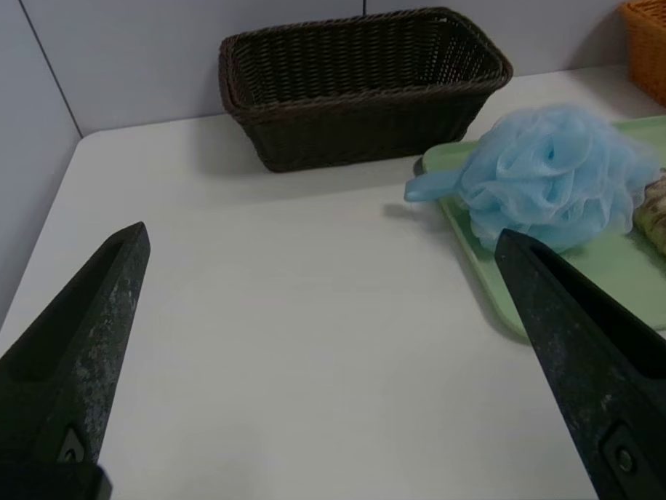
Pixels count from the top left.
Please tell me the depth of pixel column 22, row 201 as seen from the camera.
Approx. 48.5 centimetres.

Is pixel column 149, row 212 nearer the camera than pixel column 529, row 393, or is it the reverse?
Pixel column 529, row 393.

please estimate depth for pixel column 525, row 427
Approx. 32.2 centimetres.

